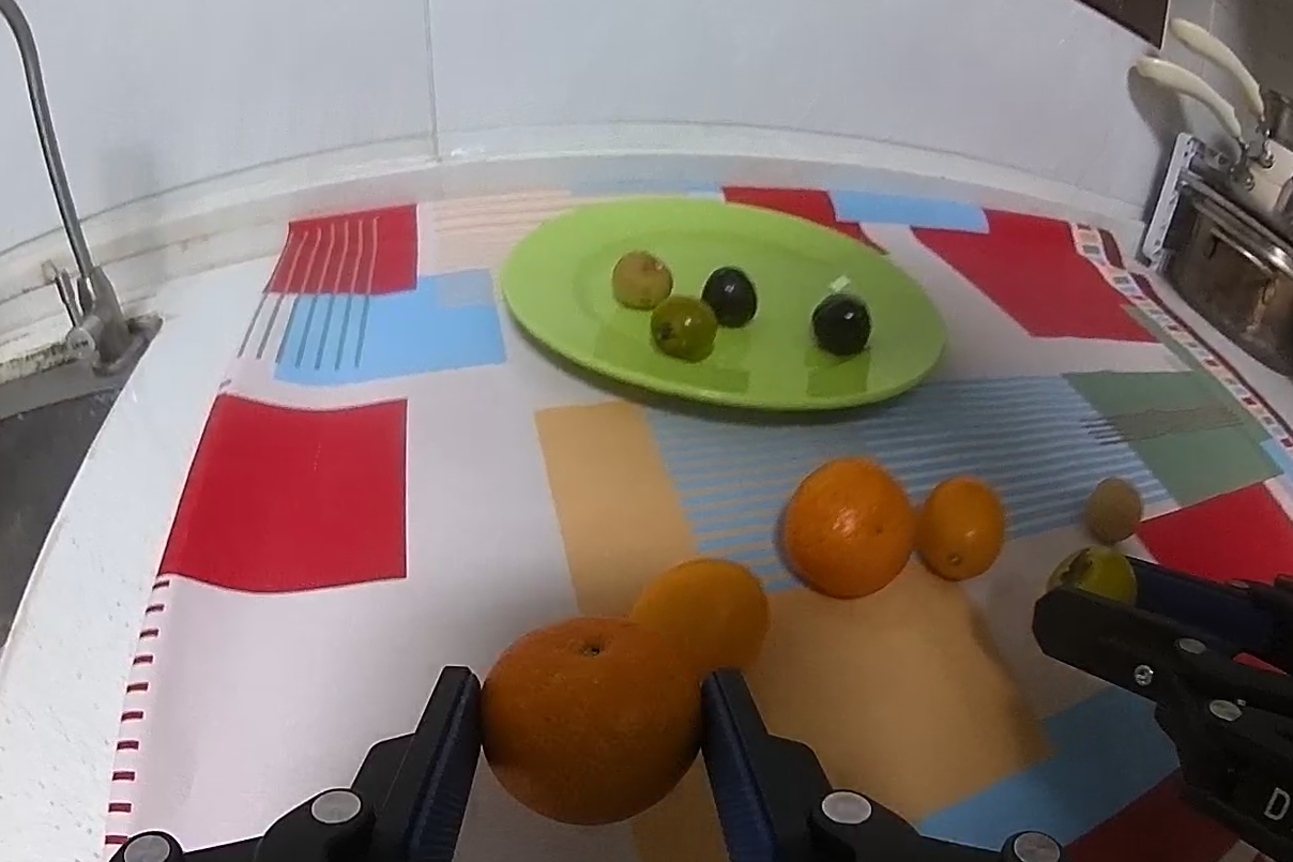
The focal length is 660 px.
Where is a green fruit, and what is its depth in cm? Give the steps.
Pixel: (683, 329)
Edges: (651, 320), (715, 335)
Apparent span = sqrt((715 - 651)**2 + (335 - 320)**2) = 66 px
Actual span ~ 2.7 cm
Distance from the camera = focal length * actual span / apparent span = 660 * 2.7 / 66 = 27.0 cm
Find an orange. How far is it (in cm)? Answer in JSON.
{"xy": [588, 715], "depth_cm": 10.0}
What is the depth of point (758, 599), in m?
0.163
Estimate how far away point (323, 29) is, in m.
0.296
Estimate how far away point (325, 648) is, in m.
0.176
